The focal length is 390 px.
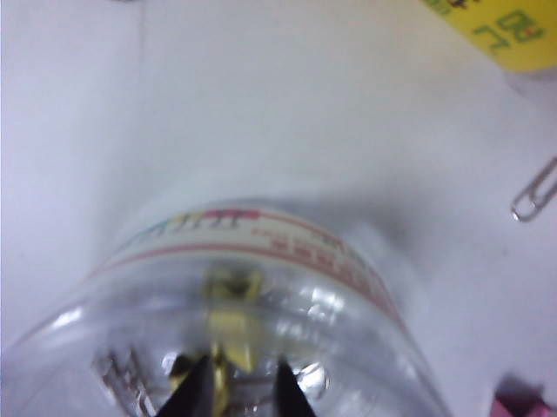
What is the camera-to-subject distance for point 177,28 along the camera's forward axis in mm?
104

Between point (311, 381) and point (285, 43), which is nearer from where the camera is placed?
point (285, 43)

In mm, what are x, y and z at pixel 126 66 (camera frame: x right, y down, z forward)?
(-42, -38, 107)

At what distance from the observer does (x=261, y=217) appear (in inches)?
4.61

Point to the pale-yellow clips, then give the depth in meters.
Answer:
(228, 334), 0.121 meters

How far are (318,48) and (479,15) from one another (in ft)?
0.14

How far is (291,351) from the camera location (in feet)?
0.40

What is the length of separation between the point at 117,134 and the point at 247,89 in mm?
39

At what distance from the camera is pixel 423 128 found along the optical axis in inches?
4.32

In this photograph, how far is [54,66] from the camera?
0.11 meters

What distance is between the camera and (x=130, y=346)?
0.13 m

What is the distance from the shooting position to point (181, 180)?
0.378ft

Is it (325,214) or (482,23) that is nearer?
(482,23)

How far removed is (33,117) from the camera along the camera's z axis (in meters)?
0.11

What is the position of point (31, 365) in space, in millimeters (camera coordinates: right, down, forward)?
(-83, 52, 131)

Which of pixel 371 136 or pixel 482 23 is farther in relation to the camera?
pixel 371 136

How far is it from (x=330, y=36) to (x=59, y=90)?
2.95 inches

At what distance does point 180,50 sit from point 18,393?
127 millimetres
